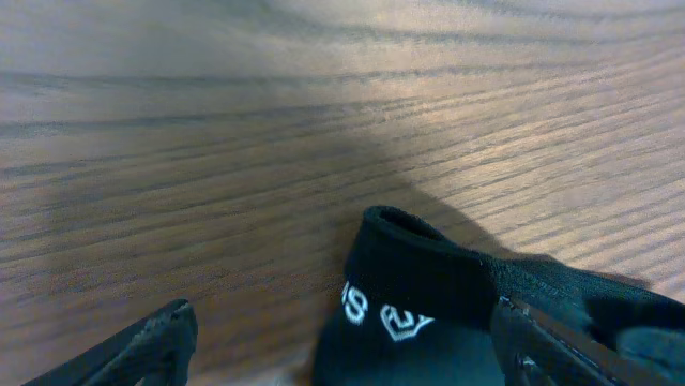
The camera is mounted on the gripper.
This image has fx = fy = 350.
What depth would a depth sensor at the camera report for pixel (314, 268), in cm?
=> 11.3
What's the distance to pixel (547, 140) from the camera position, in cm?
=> 14.5
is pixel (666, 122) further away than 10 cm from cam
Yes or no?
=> yes
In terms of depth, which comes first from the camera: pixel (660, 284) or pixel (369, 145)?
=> pixel (369, 145)
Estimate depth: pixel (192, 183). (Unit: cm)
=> 10.8
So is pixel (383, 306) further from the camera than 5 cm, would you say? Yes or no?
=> yes
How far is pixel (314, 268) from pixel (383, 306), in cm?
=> 2.5
